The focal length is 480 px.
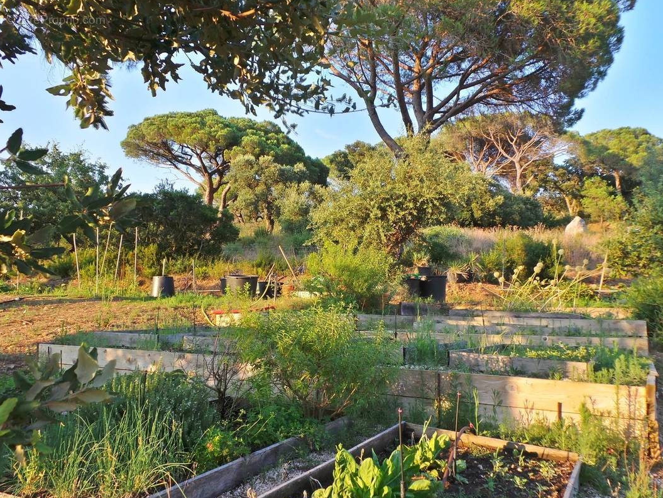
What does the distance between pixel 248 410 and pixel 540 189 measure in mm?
30563

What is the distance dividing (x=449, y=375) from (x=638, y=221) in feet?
20.6

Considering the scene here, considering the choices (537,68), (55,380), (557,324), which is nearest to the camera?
(55,380)

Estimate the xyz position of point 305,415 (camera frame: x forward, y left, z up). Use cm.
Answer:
(300, 16, -104)

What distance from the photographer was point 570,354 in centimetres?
393

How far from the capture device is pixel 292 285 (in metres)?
8.68

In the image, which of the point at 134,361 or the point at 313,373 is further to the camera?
the point at 134,361

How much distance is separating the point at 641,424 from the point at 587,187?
28.0m

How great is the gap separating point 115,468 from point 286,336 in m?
1.09

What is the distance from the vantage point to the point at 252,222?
1960cm

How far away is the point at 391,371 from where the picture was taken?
3004 mm

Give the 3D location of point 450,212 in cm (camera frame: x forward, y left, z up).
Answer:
(901, -225, 69)

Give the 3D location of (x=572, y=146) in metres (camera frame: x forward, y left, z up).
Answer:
(29.40, -14.78, 6.27)

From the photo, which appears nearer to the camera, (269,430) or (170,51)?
(170,51)

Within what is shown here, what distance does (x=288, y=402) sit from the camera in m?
3.09

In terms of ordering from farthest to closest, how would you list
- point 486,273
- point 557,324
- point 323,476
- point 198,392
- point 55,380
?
point 486,273, point 557,324, point 198,392, point 323,476, point 55,380

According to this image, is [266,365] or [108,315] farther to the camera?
[108,315]

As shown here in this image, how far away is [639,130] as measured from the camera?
3334 centimetres

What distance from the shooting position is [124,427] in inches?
88.5

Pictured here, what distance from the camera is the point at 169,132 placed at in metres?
23.5

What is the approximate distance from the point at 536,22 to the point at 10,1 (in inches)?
593

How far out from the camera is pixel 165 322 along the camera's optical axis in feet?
19.3

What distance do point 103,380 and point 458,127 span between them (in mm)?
28543
